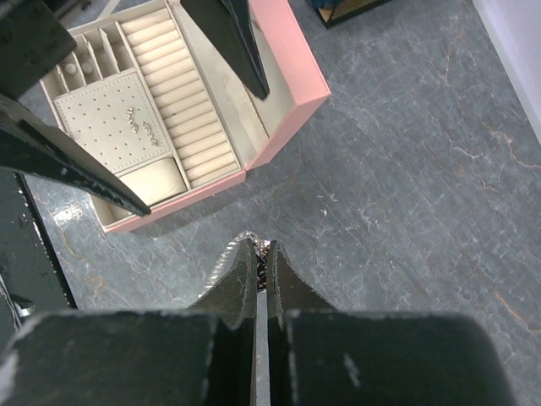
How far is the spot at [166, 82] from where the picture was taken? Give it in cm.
It's roughly 38.9 cm from the lens.
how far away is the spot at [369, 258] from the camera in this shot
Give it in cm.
Roughly 46.3 cm.
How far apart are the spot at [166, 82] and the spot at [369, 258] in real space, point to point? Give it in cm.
About 35.0 cm.
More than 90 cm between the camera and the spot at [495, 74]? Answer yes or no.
no
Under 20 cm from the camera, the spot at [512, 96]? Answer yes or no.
no
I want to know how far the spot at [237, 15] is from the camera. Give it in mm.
Somewhere near 141 mm.
